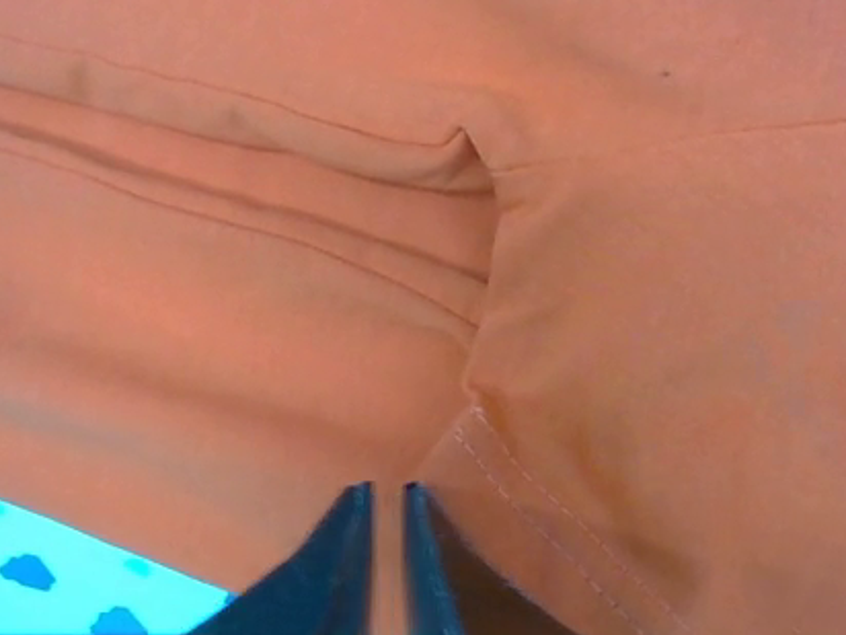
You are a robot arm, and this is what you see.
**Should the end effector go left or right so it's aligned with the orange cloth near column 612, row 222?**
right

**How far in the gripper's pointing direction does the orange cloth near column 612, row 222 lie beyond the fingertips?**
3.5 cm

